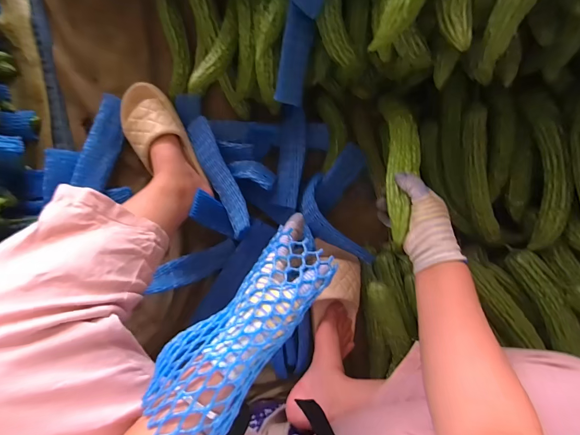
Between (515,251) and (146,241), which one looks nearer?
(146,241)

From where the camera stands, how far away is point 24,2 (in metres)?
0.611

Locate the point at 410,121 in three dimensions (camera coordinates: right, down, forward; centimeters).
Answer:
(18.9, -15.1, 49.6)

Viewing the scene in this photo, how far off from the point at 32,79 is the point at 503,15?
30.21 inches

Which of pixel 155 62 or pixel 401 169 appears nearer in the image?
pixel 401 169

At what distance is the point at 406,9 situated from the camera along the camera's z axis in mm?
373

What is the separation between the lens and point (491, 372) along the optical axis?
0.994ft

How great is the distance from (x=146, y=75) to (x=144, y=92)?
0.256 ft

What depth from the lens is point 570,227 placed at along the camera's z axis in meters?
0.496

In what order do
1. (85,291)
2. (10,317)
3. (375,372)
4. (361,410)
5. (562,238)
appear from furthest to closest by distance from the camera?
(375,372) > (562,238) > (361,410) > (85,291) > (10,317)

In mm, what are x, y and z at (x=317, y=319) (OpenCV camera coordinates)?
(55, 199, 612)

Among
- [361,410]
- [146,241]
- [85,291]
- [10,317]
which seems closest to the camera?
[10,317]

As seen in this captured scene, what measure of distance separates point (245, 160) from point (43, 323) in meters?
0.396

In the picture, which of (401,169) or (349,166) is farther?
(349,166)

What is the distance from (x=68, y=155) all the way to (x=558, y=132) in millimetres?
818

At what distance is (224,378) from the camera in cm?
27.3

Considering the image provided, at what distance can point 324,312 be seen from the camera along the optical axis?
61.4cm

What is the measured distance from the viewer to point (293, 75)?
0.518 meters

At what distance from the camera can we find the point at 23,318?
0.810 feet

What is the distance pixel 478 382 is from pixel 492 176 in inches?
14.81

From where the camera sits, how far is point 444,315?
341mm

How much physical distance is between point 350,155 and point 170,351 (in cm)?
45.3

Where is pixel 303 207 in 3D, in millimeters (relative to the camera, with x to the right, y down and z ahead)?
(26, -18, 587)
